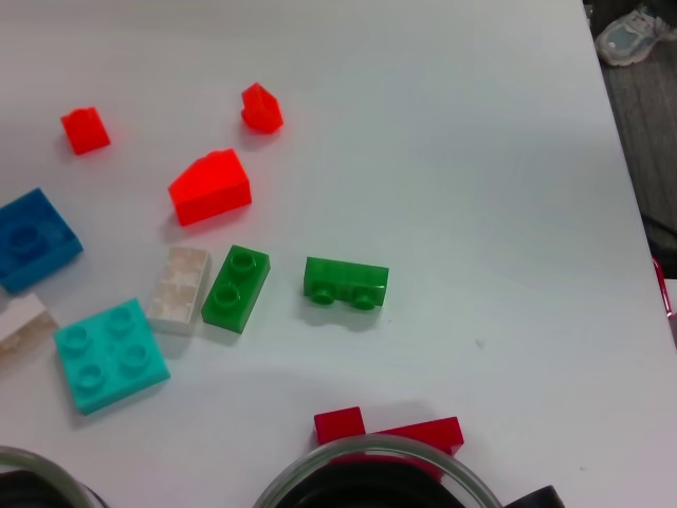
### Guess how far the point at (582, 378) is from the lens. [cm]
23.9 cm.

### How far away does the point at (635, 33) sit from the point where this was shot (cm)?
135.2 cm.

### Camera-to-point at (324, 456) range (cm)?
19.4 cm.

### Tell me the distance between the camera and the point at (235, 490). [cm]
21.5 cm.

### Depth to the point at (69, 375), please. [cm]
22.3 cm.

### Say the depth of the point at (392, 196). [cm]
27.8 cm.

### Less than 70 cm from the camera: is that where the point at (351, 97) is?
Yes.

